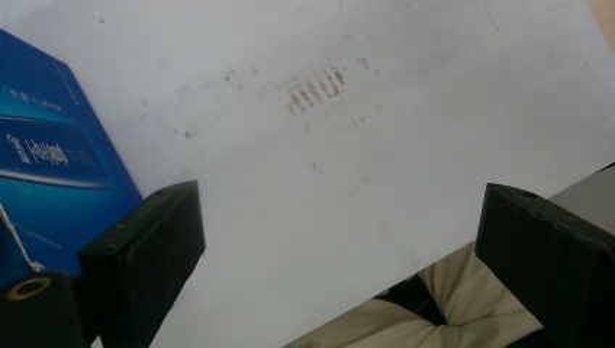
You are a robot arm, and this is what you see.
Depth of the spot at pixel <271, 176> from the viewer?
Approximately 0.35 metres.
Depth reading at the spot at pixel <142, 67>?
Approximately 0.34 metres.
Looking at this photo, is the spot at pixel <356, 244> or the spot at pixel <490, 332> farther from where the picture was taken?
The spot at pixel <490, 332>.
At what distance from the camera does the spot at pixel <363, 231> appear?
Approximately 0.36 metres.
